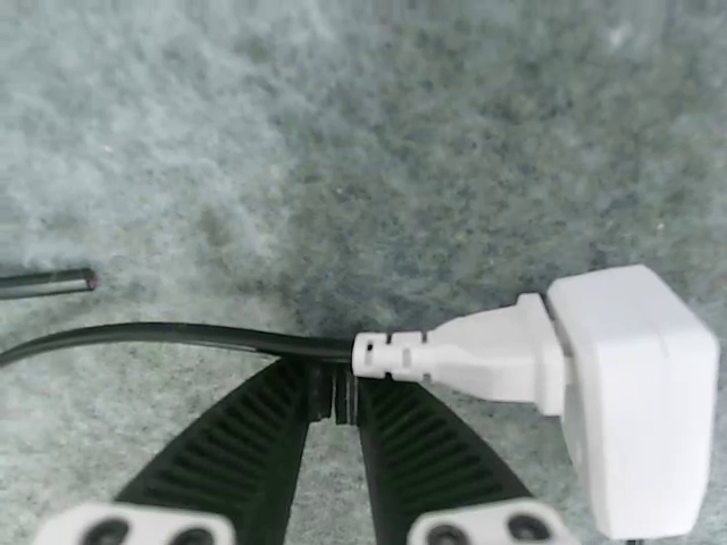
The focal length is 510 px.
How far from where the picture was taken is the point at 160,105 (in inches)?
3.73

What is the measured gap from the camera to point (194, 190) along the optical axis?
4.01 inches

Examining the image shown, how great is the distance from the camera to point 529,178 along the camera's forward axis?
0.327ft

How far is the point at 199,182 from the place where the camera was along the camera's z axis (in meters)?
0.101

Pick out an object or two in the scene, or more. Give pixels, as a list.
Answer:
- black cord (170,334)

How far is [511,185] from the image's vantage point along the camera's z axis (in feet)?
0.329

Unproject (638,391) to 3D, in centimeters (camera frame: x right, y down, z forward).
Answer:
(4.4, 2.0, 8.6)

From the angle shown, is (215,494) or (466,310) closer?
(215,494)

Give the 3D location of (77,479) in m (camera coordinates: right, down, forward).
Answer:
(-0.081, 0.056, 0.139)

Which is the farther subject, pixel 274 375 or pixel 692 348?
pixel 274 375

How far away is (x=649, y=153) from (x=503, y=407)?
65mm

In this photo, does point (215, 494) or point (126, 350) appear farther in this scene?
point (126, 350)

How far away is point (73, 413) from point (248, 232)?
70mm

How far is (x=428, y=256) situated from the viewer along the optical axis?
107 millimetres

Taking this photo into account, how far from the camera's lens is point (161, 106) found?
9.5 cm

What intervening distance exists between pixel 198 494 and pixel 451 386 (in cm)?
4.8

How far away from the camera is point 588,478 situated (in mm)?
99

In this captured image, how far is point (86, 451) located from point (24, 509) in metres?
0.035
